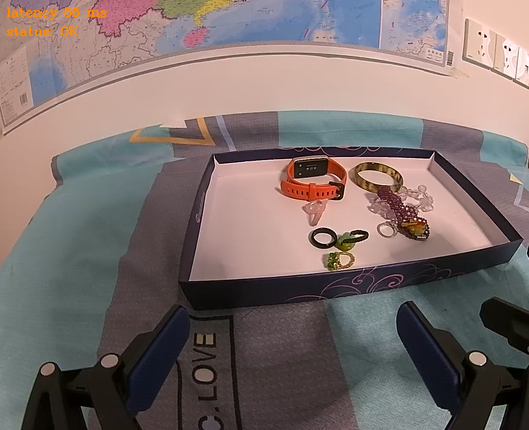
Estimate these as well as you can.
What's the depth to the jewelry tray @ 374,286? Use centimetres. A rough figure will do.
Roughly 16 centimetres
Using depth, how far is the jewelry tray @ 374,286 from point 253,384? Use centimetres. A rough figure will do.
Roughly 10 centimetres
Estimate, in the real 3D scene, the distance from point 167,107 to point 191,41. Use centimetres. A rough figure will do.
Roughly 11 centimetres
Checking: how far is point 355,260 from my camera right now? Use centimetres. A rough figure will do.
Roughly 19 centimetres
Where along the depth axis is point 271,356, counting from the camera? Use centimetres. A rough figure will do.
Roughly 14 centimetres
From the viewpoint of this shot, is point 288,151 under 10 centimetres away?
Nope
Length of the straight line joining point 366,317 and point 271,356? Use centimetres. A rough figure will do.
Roughly 7 centimetres
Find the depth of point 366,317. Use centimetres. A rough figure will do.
Roughly 15 centimetres
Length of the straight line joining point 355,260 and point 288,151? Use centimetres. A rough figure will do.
Roughly 16 centimetres
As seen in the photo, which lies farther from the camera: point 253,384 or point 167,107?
Point 167,107
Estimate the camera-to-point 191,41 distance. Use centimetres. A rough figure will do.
Roughly 31 centimetres
